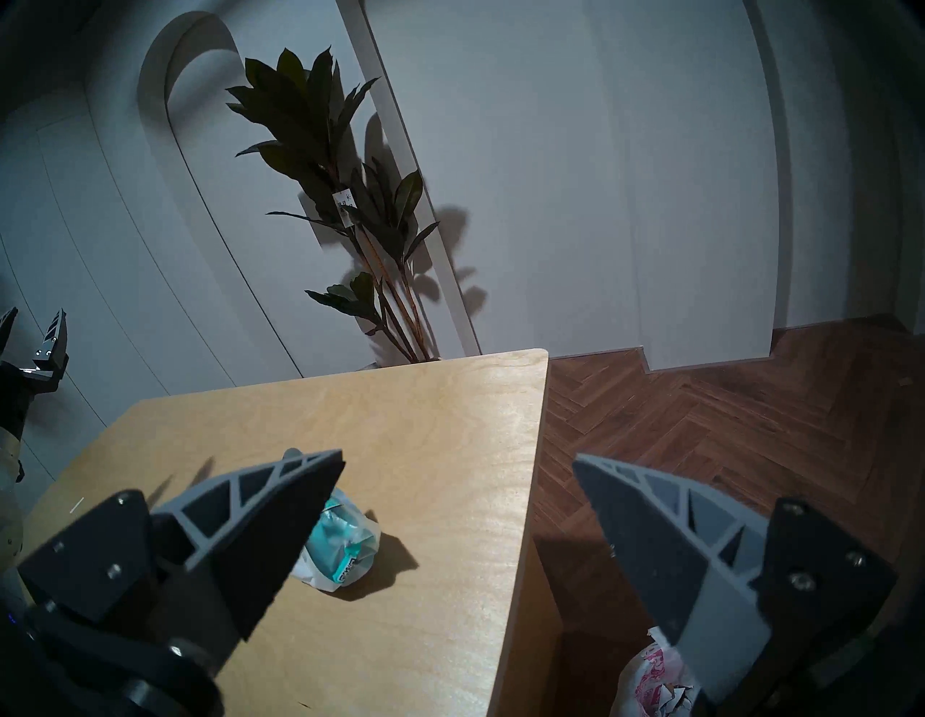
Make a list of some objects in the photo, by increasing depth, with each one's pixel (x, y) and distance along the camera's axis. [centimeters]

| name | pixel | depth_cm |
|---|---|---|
| plastic trash bag | [343, 544] | 22.8 |
| green potted plant | [308, 127] | 104.2 |

